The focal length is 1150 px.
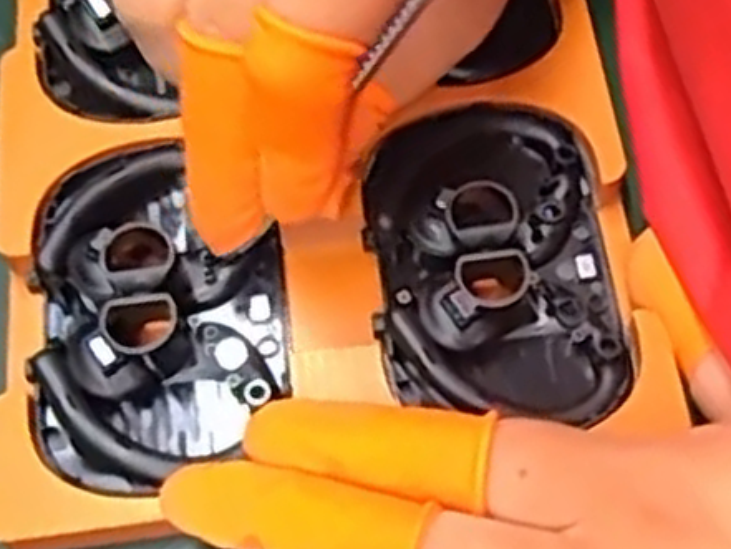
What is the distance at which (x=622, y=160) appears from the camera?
0.931 feet

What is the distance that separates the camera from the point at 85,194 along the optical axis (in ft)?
0.942

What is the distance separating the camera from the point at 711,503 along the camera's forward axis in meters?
0.215

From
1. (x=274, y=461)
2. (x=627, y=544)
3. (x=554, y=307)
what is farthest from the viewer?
(x=554, y=307)

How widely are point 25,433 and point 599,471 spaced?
0.418 ft

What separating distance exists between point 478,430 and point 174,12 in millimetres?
107

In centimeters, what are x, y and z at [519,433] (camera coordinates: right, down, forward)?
(3.1, 3.2, 22.7)

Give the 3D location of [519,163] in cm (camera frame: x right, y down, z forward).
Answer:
(3.9, -2.8, 28.8)

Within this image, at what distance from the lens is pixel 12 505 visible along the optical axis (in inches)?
9.95

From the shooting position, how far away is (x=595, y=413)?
0.256 m

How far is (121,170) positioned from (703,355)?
14.9 cm

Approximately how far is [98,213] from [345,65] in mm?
93

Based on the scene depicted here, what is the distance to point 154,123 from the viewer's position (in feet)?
0.973

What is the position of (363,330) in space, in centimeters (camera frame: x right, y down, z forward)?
(0.0, 1.3, 27.0)

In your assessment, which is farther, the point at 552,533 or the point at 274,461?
the point at 274,461

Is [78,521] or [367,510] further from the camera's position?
[78,521]

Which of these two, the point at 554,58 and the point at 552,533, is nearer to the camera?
the point at 552,533

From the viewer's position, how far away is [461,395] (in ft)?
0.840

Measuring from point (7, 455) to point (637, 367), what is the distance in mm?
142

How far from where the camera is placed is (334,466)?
0.775ft

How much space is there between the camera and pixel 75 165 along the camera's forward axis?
29.1 cm

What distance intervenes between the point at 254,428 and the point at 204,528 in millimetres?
24

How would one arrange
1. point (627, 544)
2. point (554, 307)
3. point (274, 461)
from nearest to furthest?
1. point (627, 544)
2. point (274, 461)
3. point (554, 307)
